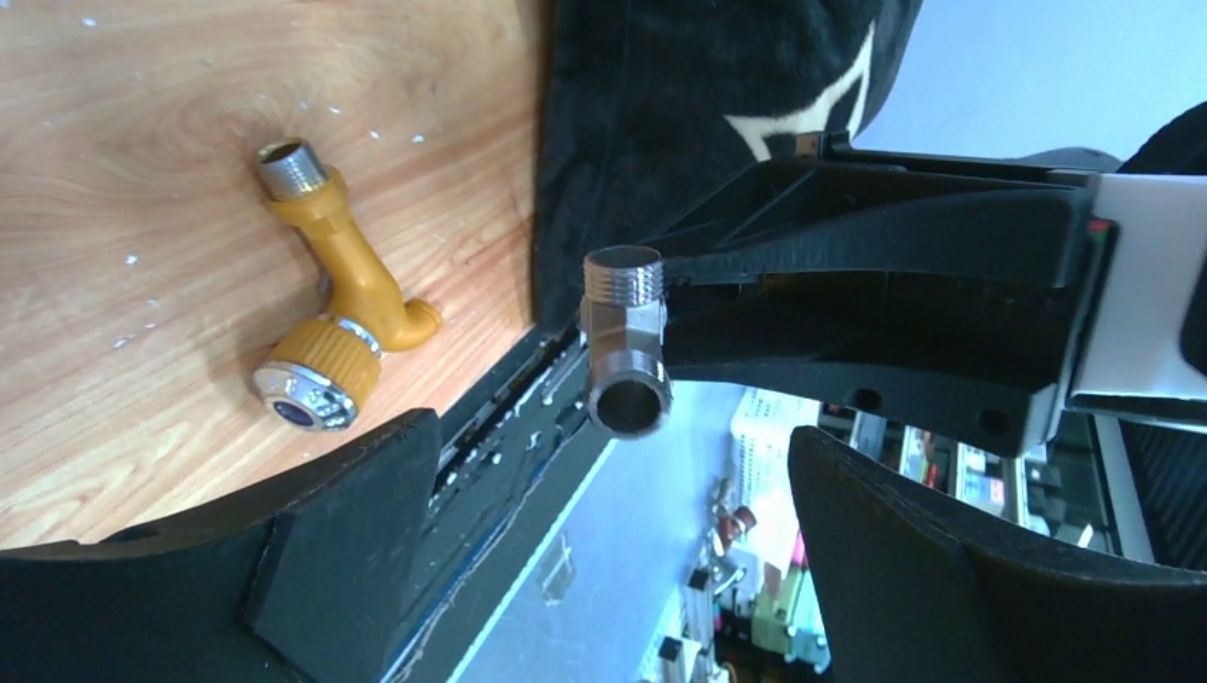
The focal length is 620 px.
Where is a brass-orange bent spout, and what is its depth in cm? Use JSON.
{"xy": [316, 376], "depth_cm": 21.6}
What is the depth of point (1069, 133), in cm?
62.4
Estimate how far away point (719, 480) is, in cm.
92.8
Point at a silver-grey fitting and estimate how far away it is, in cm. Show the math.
Pixel: (622, 313)
Edges: (588, 344), (662, 339)
Size in the image = sqrt((662 - 588)**2 + (344 - 339)**2) = 74 px
Actual size ~ 1.8 cm
Depth = focal length * actual size / size in the image = 620 * 1.8 / 74 = 15.1 cm
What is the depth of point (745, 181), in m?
0.20
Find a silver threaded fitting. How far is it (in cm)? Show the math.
Pixel: (291, 171)
Edges: (263, 181), (316, 155)
Size in the image = sqrt((316 - 263)**2 + (181 - 155)**2) = 59 px
Actual size ~ 2.0 cm
Depth = focal length * actual size / size in the image = 620 * 2.0 / 59 = 21.0 cm
